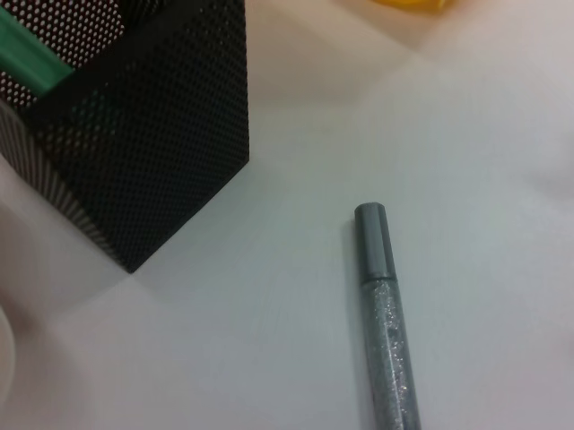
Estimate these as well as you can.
between the spot at (265, 90) and the spot at (463, 341) which is further from camera
(1) the spot at (463, 341) (2) the spot at (265, 90)
Answer:
2
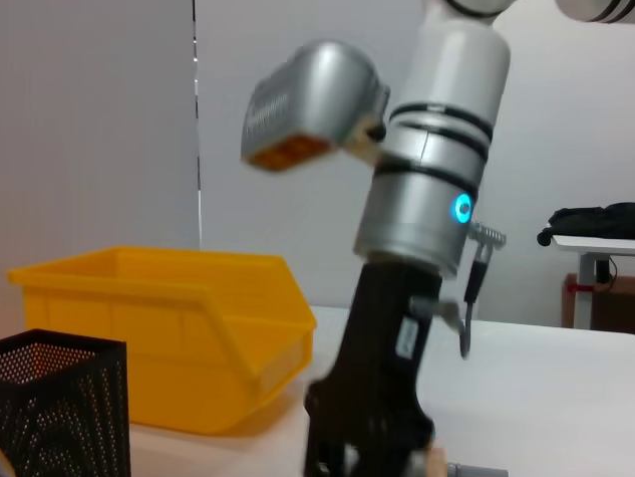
between the spot at (251, 33) and the spot at (628, 88) which is further from camera
(1) the spot at (251, 33) (2) the spot at (628, 88)
Answer:
2
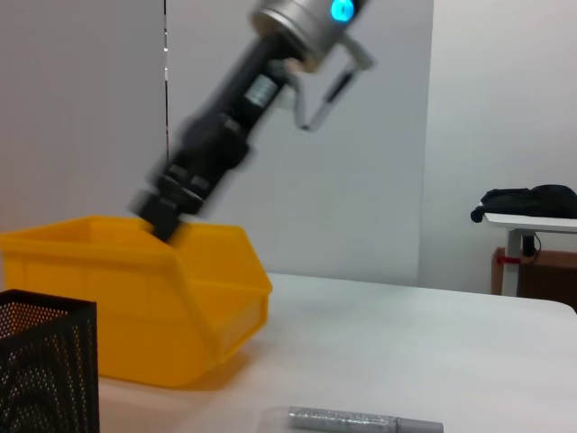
between the spot at (194, 327) and the spot at (511, 128) which is further from camera
(1) the spot at (511, 128) (2) the spot at (194, 327)
Answer:
1
